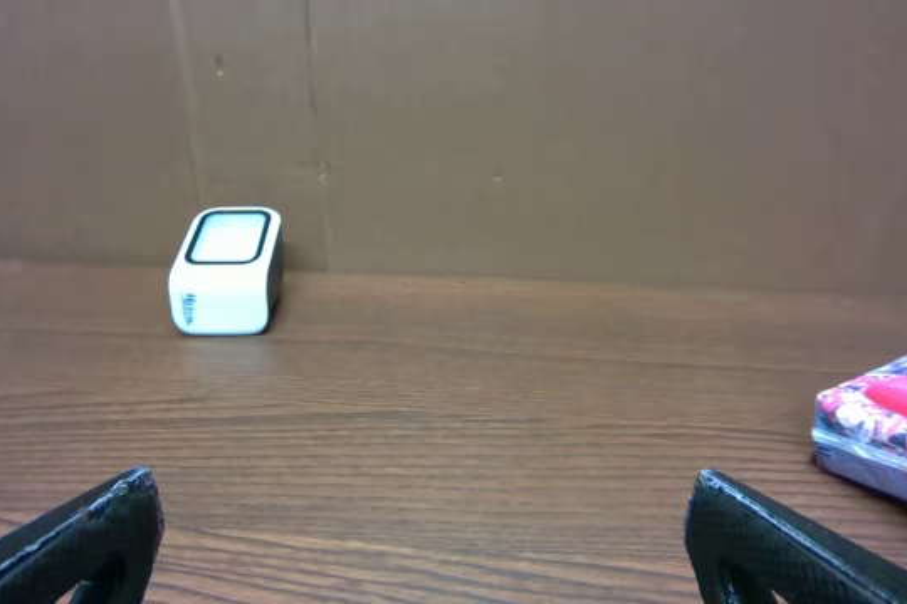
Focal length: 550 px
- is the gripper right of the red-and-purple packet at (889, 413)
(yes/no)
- no
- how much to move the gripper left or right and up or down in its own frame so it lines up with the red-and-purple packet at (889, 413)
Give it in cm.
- 27cm right and 12cm down
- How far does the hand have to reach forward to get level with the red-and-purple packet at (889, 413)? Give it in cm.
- about 19cm
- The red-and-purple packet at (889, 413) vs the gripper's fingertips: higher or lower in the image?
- higher
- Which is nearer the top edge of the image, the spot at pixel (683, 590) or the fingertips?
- the fingertips
